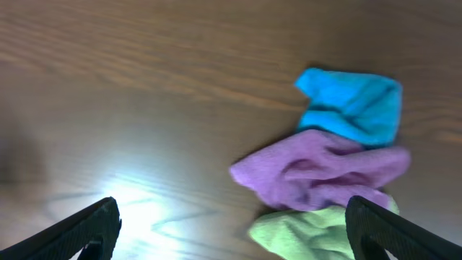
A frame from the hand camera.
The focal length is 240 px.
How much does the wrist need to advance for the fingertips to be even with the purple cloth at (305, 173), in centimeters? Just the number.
22
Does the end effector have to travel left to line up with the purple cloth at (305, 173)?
no
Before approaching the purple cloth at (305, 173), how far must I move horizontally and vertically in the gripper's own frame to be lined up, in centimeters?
right by 11; down by 13
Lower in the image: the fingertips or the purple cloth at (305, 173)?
the fingertips
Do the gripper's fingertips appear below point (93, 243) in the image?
no
